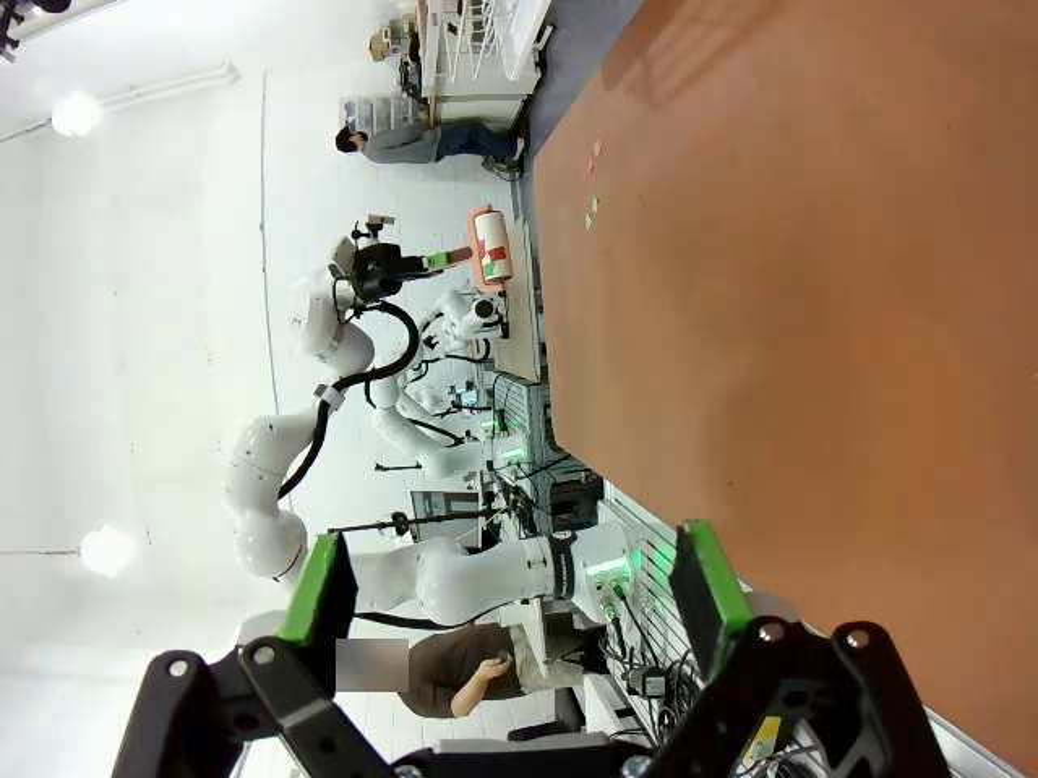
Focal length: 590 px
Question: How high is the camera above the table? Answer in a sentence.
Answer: The camera is 27.1cm above the table.

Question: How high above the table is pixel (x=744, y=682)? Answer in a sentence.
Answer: Measured up from the table, pixel (x=744, y=682) is at 22.1cm.

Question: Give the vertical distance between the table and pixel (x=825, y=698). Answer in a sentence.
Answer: Relative to the table, the height of pixel (x=825, y=698) is 20.2cm.

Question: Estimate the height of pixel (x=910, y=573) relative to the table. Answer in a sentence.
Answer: Relative to the table, the height of pixel (x=910, y=573) is 0.0cm.

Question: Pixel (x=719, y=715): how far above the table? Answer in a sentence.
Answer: Measured up from the table, pixel (x=719, y=715) is at 22.9cm.

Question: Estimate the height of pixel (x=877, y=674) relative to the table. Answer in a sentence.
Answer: Measured up from the table, pixel (x=877, y=674) is at 19.5cm.

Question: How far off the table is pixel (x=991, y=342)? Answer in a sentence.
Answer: Pixel (x=991, y=342) is 0.0cm above the table.

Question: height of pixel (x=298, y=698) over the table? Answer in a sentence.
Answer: Pixel (x=298, y=698) is 30.5cm above the table.

